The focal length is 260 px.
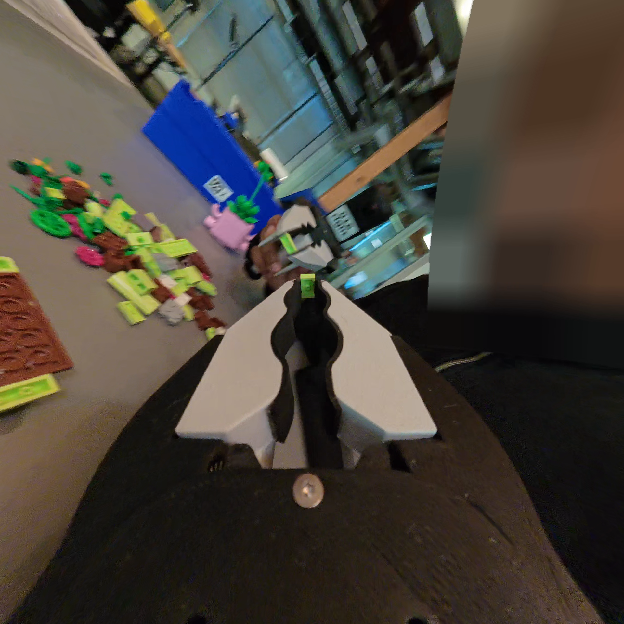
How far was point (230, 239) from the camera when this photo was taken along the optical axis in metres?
0.408

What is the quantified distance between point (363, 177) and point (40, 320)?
3.169 meters

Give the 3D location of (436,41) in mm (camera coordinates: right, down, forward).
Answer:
(1135, -2474, 2391)

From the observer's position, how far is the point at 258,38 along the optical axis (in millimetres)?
4777

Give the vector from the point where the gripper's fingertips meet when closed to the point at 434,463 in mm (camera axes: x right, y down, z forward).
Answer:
(27, 48, -94)

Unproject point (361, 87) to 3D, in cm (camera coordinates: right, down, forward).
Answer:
(80.5, -362.7, 422.5)

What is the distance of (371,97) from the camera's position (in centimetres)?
405.5

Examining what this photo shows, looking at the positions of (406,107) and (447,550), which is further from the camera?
(406,107)

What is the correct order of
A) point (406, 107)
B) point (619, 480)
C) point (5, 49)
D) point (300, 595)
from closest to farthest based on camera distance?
point (300, 595) < point (619, 480) < point (5, 49) < point (406, 107)

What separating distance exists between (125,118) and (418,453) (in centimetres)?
56.1

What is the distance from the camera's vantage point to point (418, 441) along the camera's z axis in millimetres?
63

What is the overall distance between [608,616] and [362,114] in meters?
5.693

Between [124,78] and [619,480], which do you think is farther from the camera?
[124,78]

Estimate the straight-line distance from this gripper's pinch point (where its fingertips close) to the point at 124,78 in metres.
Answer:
0.710

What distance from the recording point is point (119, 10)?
1.633m

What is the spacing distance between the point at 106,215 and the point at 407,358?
0.229 metres

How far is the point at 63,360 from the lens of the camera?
108mm

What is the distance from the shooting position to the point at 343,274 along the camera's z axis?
14.748ft

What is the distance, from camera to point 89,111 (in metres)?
0.305

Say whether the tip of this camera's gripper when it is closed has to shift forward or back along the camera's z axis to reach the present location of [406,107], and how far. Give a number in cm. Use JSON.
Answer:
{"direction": "forward", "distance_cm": 329.4}

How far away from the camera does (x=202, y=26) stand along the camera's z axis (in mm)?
4587

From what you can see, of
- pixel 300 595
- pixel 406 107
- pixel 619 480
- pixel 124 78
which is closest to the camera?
pixel 300 595

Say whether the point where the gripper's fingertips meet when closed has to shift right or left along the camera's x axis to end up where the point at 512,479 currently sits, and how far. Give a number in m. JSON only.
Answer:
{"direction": "right", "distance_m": 0.043}

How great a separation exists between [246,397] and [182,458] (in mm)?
20

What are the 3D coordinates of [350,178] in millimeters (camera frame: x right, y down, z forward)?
(415, -1441, 2821)

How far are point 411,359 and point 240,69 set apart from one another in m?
6.799

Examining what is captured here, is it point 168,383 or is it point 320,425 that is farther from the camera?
point 320,425
